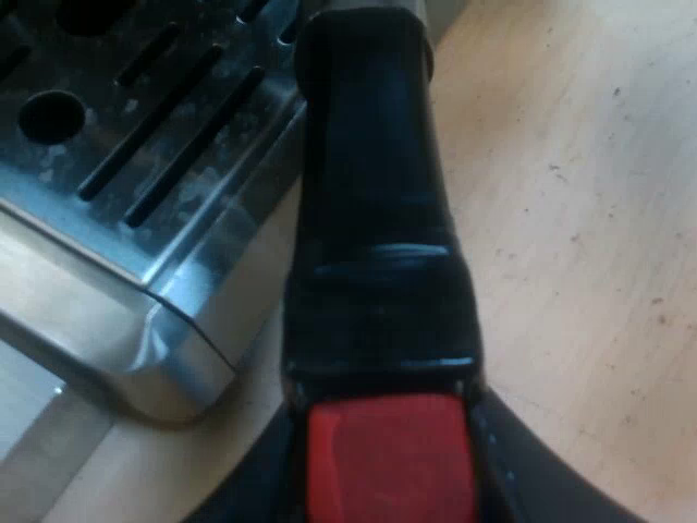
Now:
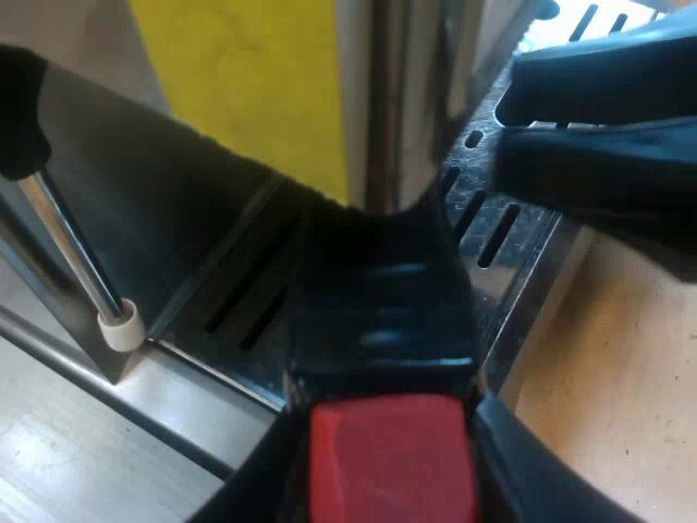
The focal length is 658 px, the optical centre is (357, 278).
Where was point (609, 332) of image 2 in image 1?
[457, 159]
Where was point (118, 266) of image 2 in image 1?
out of view
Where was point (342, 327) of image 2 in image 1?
moved
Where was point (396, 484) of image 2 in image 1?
moved
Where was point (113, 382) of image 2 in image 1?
out of view
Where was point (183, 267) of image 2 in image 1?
out of view
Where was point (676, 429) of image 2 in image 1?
[516, 266]
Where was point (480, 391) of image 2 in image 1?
on the gripper
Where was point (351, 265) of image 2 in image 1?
moved
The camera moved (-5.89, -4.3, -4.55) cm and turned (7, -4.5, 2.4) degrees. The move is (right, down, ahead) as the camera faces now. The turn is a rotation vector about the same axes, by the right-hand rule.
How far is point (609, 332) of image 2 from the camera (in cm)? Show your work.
Match in image 1: (457, 159)
Lens distortion: small
Corrected for the turn = (457, 159) rotated by (-7, 4.5, -2.4) degrees = (505, 234)
Shift in x = 505 - 609 = -104 px
Pixels from centre = 505 - 357 = 148 px
Depth = (focal length * move right - pixels from centre * move ahead) / shift = (658 * (-5.89) - 148 * (-4.55)) / (-104) = (-3875.62 - (-673.4)) / (-104) = -3202.22 / (-104) = 30.8 cm
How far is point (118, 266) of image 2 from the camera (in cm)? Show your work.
Match in image 1: out of view, so can't triangulate
Estimated depth ~ 21.2 cm
